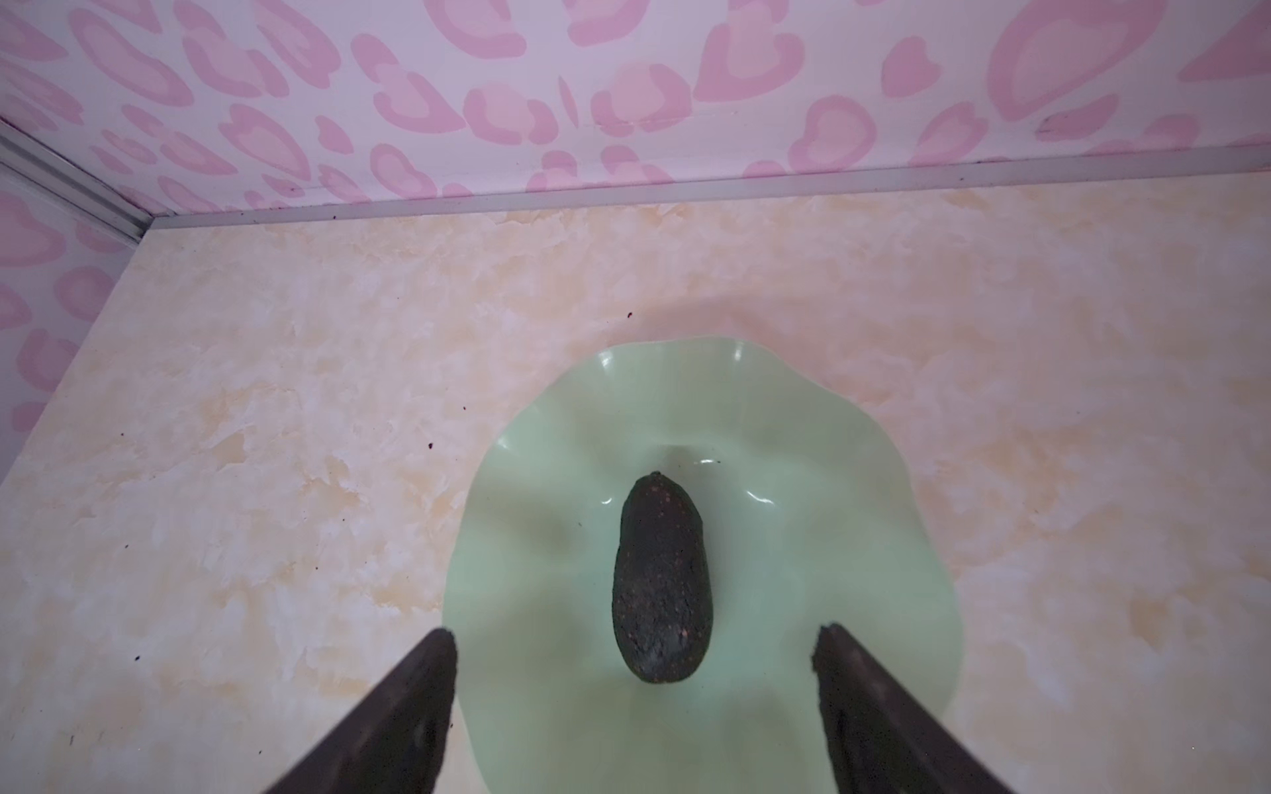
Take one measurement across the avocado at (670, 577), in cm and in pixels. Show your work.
True size ~ 4.6 cm
Edge pixels: (613, 577), (708, 577)
Size in pixels = 708 - 613 = 95 px
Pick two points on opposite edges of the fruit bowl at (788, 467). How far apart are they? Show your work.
True size ~ 22.2 cm
Edge pixels: (449, 565), (941, 565)
Size in pixels = 941 - 449 = 492 px
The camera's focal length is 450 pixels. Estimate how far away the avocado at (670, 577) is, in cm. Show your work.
Depth = focal length * true size / size in pixels = 450 * 4.6 / 95 = 21.8 cm
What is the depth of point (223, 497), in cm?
35.2
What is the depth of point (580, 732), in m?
0.213
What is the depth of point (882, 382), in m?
0.267
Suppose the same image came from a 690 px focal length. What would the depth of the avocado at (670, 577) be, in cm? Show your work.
Depth = focal length * true size / size in pixels = 690 * 4.6 / 95 = 33.4 cm
